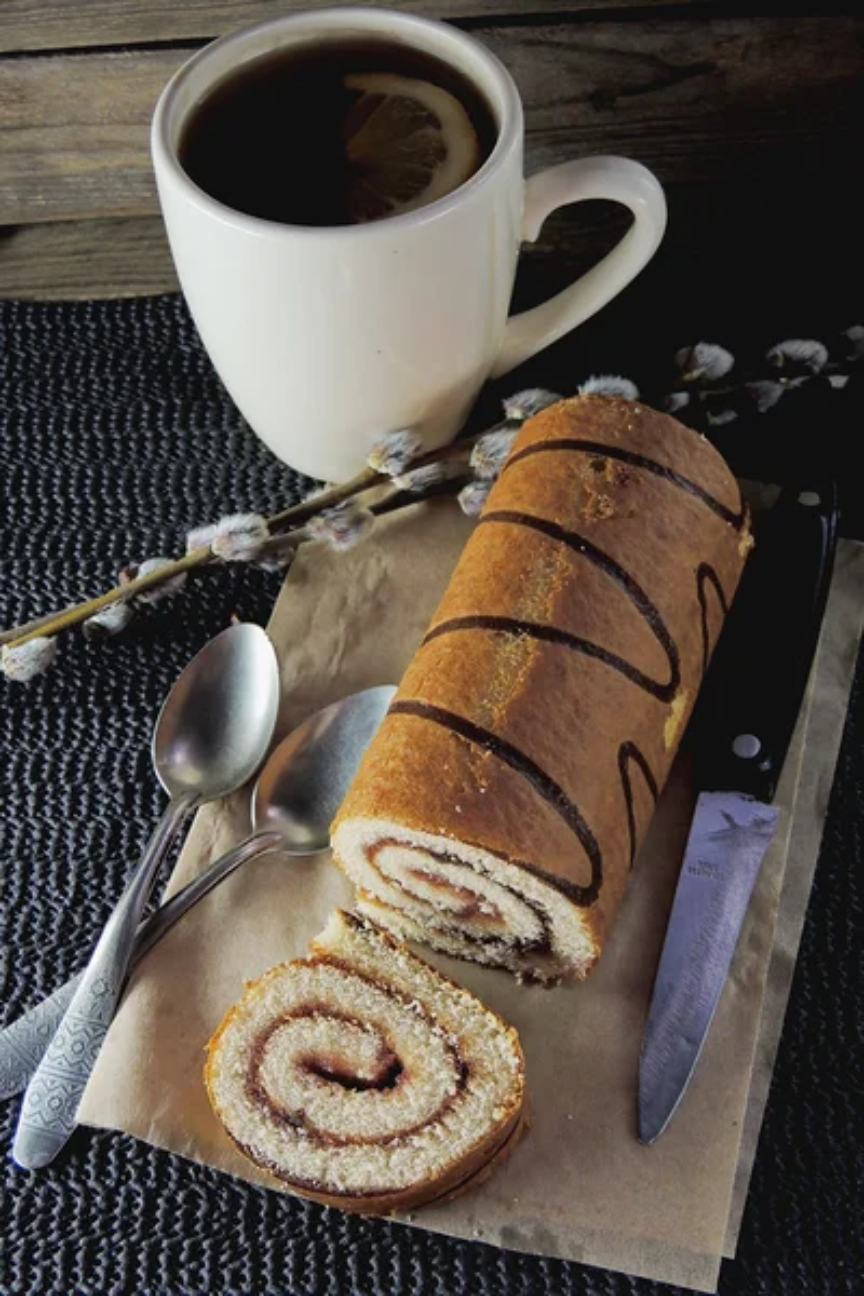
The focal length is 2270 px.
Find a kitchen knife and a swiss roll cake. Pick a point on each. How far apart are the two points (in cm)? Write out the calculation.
Kitchen knife: pixel (735, 783), depth ≈ 53.1 cm
Swiss roll cake: pixel (549, 694), depth ≈ 49.7 cm
Difference in the image plane ≈ 5.0 cm
Depth difference = 53.1 - 49.7 = 3.4 cm
Straight-line distance = √(difference in the image plane² + depth difference²) = √(5.0² + 3.4²) = 6.0 cm
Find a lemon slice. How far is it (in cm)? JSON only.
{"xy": [405, 145], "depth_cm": 54.6}
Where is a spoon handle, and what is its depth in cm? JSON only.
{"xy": [91, 1009], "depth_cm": 50.4}
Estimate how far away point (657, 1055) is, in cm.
50.2
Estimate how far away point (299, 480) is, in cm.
61.6
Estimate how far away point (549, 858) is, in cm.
48.8
